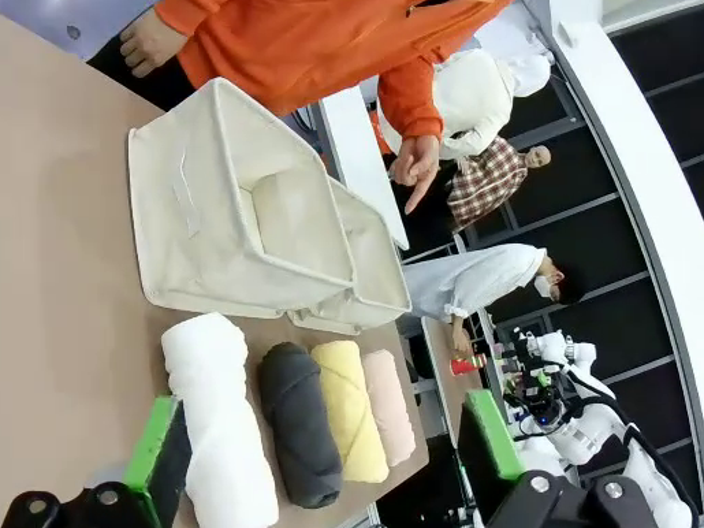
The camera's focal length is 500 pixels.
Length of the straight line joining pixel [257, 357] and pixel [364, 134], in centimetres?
134.6
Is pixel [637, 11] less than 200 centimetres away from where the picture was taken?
No.
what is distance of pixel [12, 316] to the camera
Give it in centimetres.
32.5
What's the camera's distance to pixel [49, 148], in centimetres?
41.3
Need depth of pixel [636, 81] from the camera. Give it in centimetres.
394.1
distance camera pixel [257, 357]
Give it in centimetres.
64.2
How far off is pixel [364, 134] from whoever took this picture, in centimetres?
182.9
